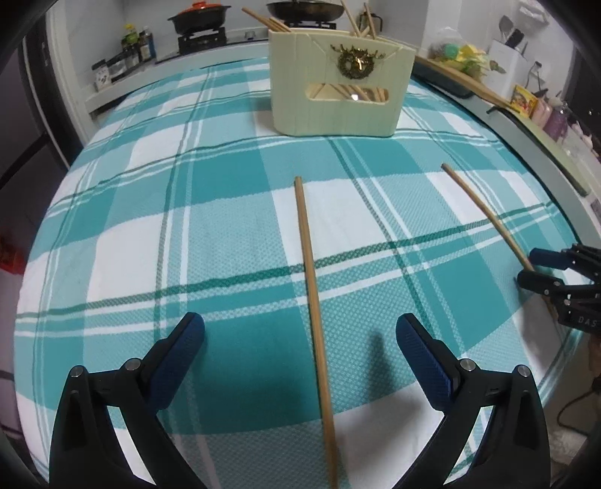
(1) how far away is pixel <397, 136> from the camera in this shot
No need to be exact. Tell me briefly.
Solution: The camera depth at pixel <397, 136> is 10 in.
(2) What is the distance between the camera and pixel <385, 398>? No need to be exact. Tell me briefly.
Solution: From the lens, pixel <385, 398> is about 4 in away.
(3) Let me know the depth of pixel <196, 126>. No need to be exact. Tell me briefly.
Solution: The camera is separated from pixel <196, 126> by 10 in.
